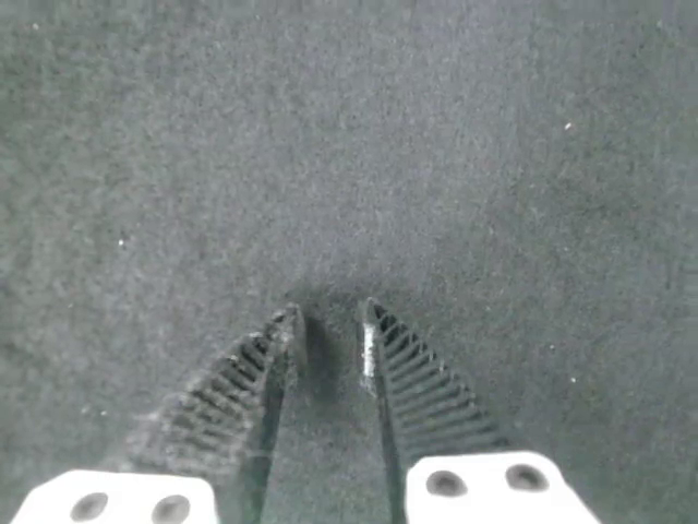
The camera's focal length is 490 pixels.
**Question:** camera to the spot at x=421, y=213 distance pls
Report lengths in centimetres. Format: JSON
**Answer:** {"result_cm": 12.9}

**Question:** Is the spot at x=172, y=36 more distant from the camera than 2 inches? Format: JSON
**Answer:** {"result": true}

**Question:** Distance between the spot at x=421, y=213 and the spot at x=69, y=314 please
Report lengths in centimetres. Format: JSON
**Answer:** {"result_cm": 9.2}

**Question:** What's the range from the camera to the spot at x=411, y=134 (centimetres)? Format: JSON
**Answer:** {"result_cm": 12.8}

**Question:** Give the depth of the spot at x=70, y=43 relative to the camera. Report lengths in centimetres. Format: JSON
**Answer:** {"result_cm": 11.8}

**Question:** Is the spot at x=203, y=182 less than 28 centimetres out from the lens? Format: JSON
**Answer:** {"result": true}

